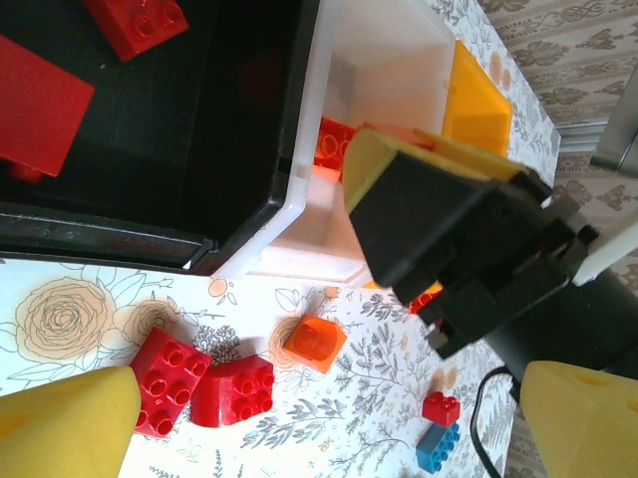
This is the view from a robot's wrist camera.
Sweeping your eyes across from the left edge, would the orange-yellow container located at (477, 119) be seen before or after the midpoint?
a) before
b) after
b
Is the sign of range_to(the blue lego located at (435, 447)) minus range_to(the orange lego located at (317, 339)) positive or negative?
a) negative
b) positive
b
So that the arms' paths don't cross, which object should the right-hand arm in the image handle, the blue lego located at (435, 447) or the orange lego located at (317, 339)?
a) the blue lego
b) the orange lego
a
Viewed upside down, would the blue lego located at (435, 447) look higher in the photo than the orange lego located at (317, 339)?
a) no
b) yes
b
